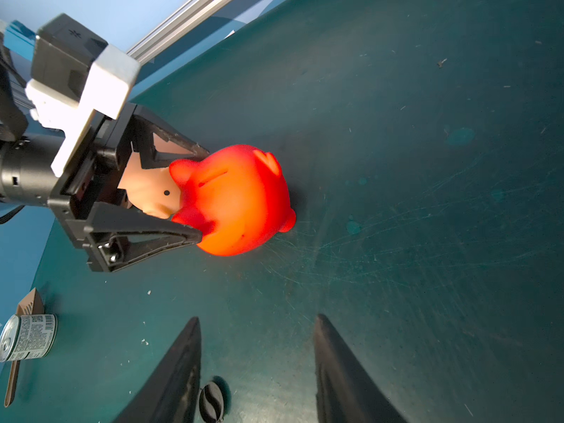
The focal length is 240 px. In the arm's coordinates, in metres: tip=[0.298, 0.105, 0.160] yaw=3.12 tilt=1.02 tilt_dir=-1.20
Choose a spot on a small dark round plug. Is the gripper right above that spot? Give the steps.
Small dark round plug: pixel (212, 400)
Spot straight below the gripper: (343, 327)
Offset right in the image ≈ -0.145 m
Offset up in the image ≈ -0.067 m
Image right, in the arm's axes = (cos(yaw), sin(yaw)) = (cos(3.12), sin(3.12)) = (-1.000, 0.022)
Image up, in the arm's axes = (-sin(yaw), cos(yaw)) = (-0.022, -1.000)
Move = offset right * image right + offset up * image up = -0.145 * (-1.000, 0.022) + (-0.067) * (-0.022, -1.000) = (0.146, 0.064) m
Target = tip + move = (0.298, 0.105) + (0.146, 0.064) = (0.444, 0.169) m
Distance to move = sqrt(0.146^2 + 0.064^2) = 0.159 m
Lined up (within 0.02 m)? 0.159 >= 0.02, so no
